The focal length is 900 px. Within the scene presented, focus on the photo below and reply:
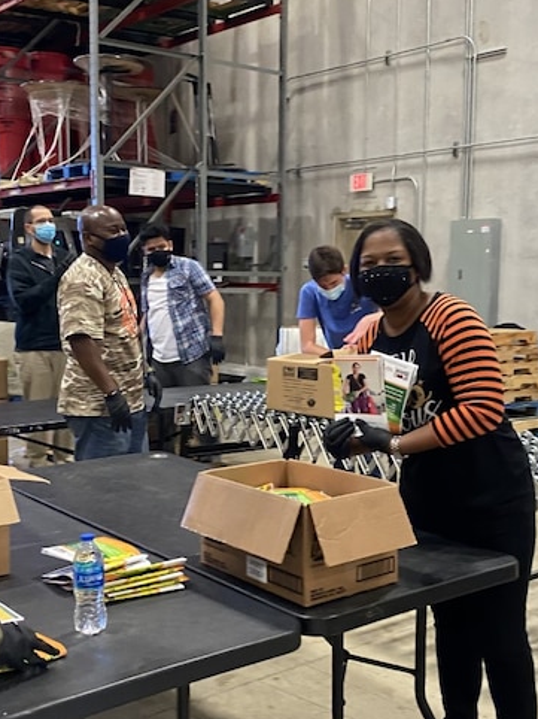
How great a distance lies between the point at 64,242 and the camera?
6.31 meters

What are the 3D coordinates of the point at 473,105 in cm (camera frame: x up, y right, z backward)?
(211, 169, -750)

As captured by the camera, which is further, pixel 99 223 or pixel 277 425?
pixel 277 425

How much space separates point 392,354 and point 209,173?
18.9 feet

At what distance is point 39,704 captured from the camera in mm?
1485

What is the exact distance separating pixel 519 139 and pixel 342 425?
17.8 ft

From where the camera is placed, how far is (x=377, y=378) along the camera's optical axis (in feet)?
8.14

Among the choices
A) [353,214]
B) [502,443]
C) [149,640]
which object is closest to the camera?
[149,640]

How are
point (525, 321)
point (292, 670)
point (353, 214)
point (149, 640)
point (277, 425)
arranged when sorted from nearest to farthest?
point (149, 640)
point (292, 670)
point (277, 425)
point (525, 321)
point (353, 214)

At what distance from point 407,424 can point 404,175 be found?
19.9 feet

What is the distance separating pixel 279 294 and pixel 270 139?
70.3 inches

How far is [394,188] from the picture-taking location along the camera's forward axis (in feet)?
27.1

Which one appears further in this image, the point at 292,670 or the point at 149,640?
the point at 292,670

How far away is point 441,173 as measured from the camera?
7.81 m

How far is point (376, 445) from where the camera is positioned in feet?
7.85

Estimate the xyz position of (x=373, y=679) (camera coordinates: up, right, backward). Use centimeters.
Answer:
(-117, 38, -330)

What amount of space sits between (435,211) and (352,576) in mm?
6307

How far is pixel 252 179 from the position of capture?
851 centimetres

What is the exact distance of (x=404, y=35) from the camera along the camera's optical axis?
807 centimetres

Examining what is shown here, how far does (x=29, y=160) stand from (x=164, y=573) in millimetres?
6965

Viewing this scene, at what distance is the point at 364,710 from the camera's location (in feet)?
10.0

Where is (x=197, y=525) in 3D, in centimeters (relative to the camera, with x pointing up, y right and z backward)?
(-38, -17, -209)

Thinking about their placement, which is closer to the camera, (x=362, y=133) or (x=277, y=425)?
(x=277, y=425)
